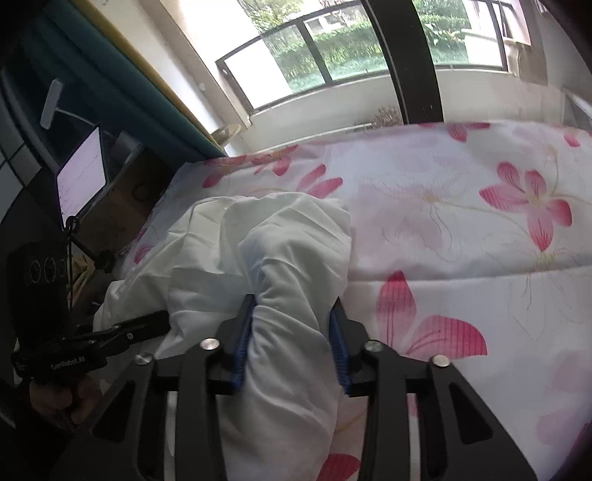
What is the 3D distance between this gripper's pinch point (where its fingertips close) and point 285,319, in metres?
0.03

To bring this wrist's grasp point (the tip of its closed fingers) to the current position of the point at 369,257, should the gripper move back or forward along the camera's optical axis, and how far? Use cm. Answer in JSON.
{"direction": "forward", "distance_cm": 3.5}

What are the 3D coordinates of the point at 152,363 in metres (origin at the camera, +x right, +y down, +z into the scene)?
(-0.053, 0.044, 0.065)

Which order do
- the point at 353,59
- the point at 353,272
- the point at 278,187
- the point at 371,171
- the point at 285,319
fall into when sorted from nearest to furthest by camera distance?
1. the point at 285,319
2. the point at 353,272
3. the point at 371,171
4. the point at 278,187
5. the point at 353,59

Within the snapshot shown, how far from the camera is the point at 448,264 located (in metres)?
0.13

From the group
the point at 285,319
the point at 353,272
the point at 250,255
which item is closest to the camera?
the point at 285,319

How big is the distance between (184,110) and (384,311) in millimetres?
426

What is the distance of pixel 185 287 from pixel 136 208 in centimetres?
36.8

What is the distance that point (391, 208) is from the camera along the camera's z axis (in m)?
0.18

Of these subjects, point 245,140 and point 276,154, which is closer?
point 276,154

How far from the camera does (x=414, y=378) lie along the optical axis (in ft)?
0.21

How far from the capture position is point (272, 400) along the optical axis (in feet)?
0.25

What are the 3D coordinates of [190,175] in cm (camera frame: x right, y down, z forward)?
(-20.8, -14.1, 40.8)

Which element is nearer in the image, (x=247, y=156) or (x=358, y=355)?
(x=358, y=355)

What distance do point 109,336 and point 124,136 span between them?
1.647 feet

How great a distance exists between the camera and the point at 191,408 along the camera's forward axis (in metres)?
0.05

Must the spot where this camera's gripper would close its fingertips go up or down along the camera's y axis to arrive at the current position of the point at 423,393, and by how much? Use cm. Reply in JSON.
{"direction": "down", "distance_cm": 1.8}

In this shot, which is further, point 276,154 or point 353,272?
point 276,154

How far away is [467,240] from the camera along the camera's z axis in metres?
0.13

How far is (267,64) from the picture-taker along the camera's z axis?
1373mm

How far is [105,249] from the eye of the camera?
16.75 inches

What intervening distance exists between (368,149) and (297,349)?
0.24m

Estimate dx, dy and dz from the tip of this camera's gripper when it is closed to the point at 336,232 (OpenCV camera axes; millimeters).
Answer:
(25, -45, 15)

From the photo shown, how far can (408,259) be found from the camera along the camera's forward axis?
147 mm

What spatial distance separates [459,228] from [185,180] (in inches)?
17.73

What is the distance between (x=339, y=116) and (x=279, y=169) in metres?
1.53

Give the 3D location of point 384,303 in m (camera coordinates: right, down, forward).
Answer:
(0.058, 0.038, 0.137)
